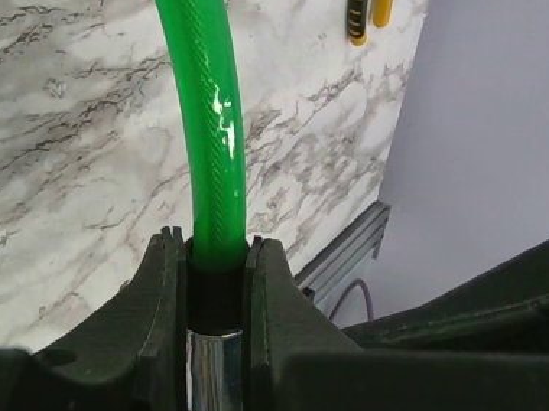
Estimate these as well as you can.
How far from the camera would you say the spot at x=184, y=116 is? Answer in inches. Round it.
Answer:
4
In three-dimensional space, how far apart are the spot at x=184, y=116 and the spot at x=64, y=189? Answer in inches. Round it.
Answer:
7
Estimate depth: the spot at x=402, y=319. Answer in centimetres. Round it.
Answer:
18
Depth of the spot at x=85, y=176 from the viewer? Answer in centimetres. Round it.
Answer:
27
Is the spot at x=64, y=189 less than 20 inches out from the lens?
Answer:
yes
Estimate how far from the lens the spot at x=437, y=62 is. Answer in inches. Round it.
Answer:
26
